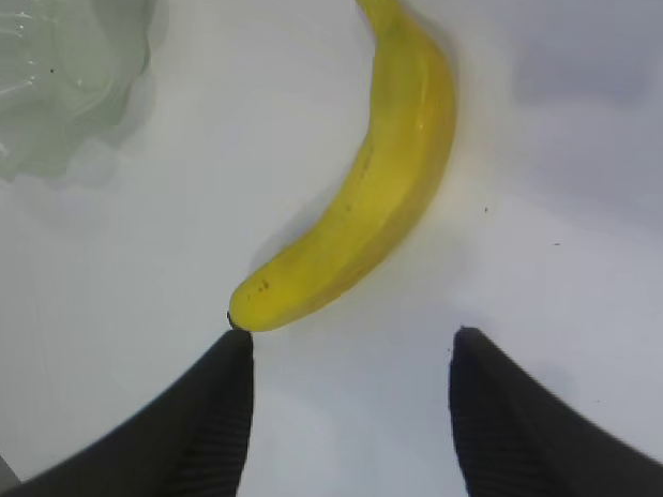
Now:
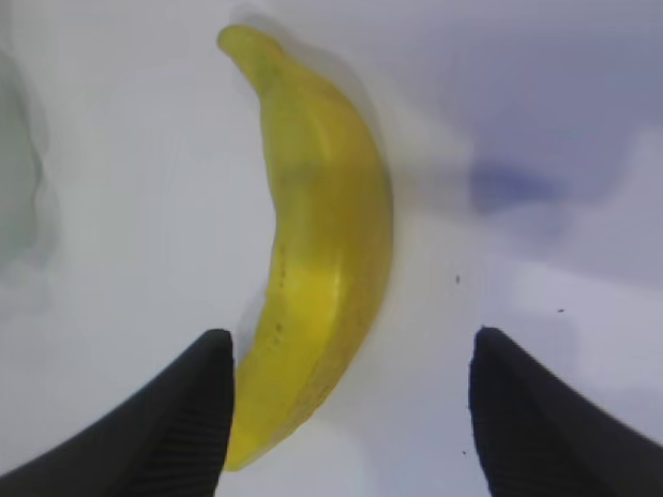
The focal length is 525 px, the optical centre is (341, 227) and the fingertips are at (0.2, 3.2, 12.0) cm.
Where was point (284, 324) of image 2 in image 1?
[353, 206]
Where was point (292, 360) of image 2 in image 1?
[351, 235]
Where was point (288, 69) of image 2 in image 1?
[407, 23]
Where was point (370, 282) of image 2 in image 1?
[422, 195]
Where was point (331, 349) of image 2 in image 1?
[382, 235]
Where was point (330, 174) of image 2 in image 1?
[421, 112]
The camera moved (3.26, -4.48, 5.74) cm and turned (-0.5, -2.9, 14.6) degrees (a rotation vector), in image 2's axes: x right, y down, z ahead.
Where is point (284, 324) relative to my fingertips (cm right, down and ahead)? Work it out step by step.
In image 1: (353, 206)
Lens distortion: small
Without the rotation = (353, 206) rotated by (0.5, 2.9, -14.6) degrees = (373, 196)
Disparity in y = 196 - 324 = -128 px
Pixels from centre = 196 - 227 = -31 px
Depth = (focal length · move down - pixels from centre · move ahead) / disparity = (525 · (-4.48) - (-31) · 5.74) / (-128) = (-2352 - (-177.94)) / (-128) = -2174.06 / (-128) = 17.0 cm
Right of the camera = (x - centre x) · depth / focal length = (284 - 341) · 17.0 / 525 = -1.8 cm
Down from the camera = (y - centre y) · depth / focal length = (324 - 227) · 17.0 / 525 = 3.1 cm
From the fingertips = (right, down, depth) - fingertips = (-1.8, 3.1, 17.0) - (0.2, 3.2, 12.0) = (-2.0, -0.1, 5.0) cm
If I closed now, would that point be between the fingertips? no
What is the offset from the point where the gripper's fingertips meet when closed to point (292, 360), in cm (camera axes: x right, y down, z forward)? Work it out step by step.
In image 1: (351, 235)
Lens distortion: small
Without the rotation = (351, 235) rotated by (0.5, 2.9, -14.6) degrees = (378, 224)
Disparity in y = 224 - 360 = -136 px
Pixels from centre = 224 - 227 = -3 px
Depth = (focal length · move down - pixels from centre · move ahead) / disparity = (525 · (-4.48) - (-3) · 5.74) / (-136) = (-2352 - (-17.22)) / (-136) = -2334.78 / (-136) = 17.2 cm
Right of the camera = (x - centre x) · depth / focal length = (292 - 341) · 17.2 / 525 = -1.6 cm
Down from the camera = (y - centre y) · depth / focal length = (360 - 227) · 17.2 / 525 = 4.4 cm
From the fingertips = (right, down, depth) - fingertips = (-1.6, 4.4, 17.2) - (0.2, 3.2, 12.0) = (-1.8, 1.2, 5.2) cm
If I closed now, would that point be between the fingertips? no
